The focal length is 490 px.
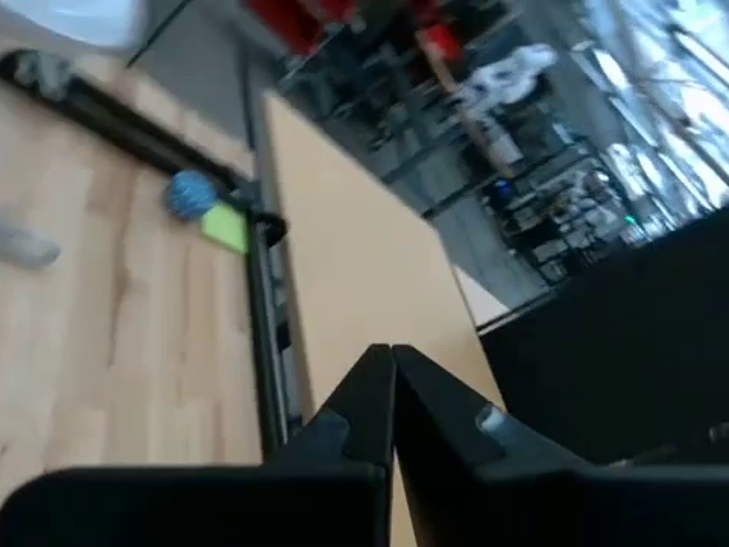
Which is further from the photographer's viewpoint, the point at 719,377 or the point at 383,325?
the point at 719,377

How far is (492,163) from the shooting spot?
10.822ft

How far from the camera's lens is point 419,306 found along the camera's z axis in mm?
1054

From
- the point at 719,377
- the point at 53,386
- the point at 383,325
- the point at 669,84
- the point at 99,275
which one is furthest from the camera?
the point at 669,84

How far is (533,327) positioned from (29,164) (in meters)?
1.137

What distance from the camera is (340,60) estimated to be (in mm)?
3377

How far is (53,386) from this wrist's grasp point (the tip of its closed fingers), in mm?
378

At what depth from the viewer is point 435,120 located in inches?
137.48

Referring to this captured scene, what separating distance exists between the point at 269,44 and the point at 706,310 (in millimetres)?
3017

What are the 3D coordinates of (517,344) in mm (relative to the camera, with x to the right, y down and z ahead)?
(394, 183, 1276)

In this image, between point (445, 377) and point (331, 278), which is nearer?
point (445, 377)

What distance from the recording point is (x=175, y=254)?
57.1 cm

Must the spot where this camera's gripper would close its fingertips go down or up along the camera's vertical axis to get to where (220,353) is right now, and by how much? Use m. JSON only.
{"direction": "down", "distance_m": 0.071}

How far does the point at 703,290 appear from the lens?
1.087m

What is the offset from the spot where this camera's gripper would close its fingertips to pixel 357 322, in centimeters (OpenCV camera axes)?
(-1.9, 6.2, 68.8)

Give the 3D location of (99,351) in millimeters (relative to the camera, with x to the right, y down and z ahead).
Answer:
(-238, 70, 425)

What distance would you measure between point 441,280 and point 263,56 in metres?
2.626

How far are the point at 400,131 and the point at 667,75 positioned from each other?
2779 millimetres

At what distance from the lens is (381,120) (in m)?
3.901

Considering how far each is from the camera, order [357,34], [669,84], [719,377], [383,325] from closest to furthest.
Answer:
[383,325], [719,377], [357,34], [669,84]

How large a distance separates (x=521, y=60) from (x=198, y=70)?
1798mm

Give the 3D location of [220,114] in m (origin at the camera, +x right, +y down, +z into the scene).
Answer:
(-0.704, -0.776, 2.352)

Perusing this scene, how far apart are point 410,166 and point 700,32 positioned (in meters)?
2.700

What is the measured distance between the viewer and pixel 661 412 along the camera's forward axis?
1044 mm

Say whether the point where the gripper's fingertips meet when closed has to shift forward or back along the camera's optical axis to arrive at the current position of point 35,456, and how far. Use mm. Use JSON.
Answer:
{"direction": "forward", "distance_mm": 234}

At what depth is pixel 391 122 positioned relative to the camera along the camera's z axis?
12.656 ft

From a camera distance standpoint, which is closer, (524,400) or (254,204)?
(254,204)
